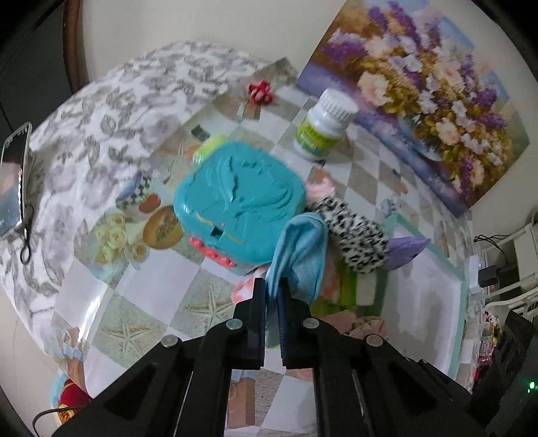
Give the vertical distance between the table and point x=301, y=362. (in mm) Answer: 129 mm.
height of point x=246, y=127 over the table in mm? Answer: 0 mm.
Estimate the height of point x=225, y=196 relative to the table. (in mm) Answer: 87 mm.
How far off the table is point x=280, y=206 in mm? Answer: 86 mm.
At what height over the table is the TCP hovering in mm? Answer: 70 mm.
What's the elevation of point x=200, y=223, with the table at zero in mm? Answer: 83 mm.
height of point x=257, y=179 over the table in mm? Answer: 88 mm.
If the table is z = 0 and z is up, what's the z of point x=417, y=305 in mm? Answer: 0 mm.
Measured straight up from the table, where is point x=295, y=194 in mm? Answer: 85 mm.
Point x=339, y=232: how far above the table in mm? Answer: 77 mm.
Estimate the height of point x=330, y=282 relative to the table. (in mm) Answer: 52 mm.
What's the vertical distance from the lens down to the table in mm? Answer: 198 mm.
